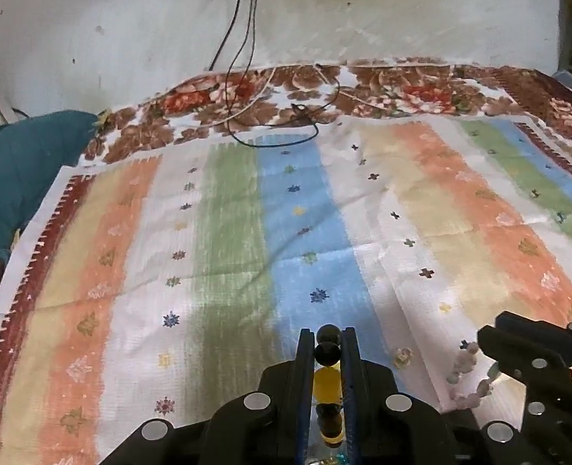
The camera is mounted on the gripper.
Who's farther from the camera here, the spot at [291, 168] or the spot at [224, 393]? Tell me briefly. -> My answer is the spot at [291, 168].
What's the distance from my viewpoint to the spot at [283, 309]? Tell me briefly. -> The camera is 379 millimeters from the spot at [283, 309].
closest to cam between the spot at [228, 218] and the spot at [555, 160]? Tell me briefly. -> The spot at [228, 218] is the nearer one.
What distance separates the spot at [163, 344] from the camera? Tell me briefly. -> 352 millimeters.
Need depth of the spot at [385, 39] from the camera. Tell me briefly. -> The spot at [385, 39] sits about 876 millimeters away.
